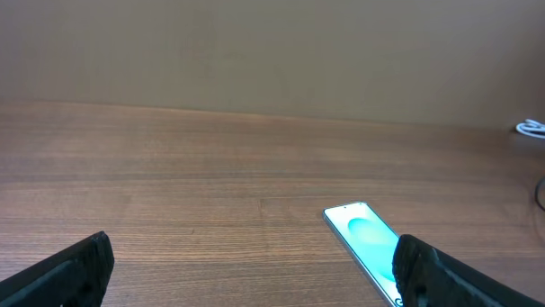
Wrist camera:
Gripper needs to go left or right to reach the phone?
Right

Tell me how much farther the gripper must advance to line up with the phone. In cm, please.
18.7 cm

